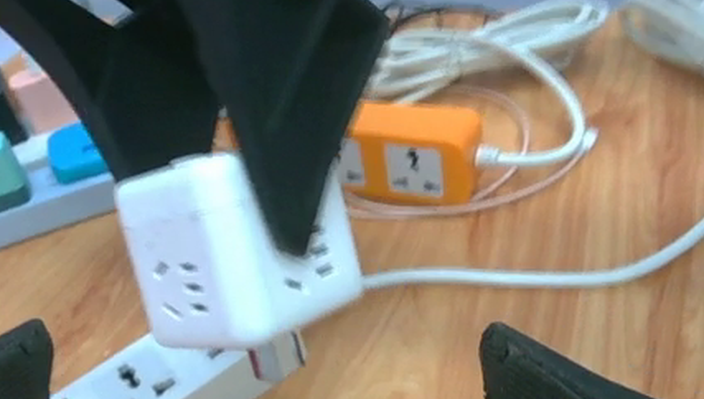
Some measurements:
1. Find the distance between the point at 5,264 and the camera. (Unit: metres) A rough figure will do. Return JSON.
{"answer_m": 0.45}
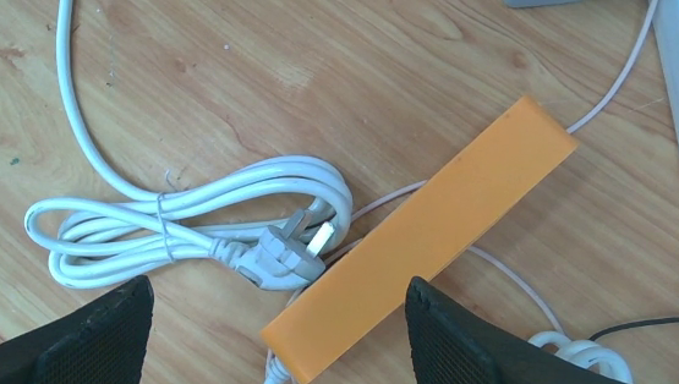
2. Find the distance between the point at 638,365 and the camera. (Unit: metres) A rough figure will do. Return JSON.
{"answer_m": 0.26}
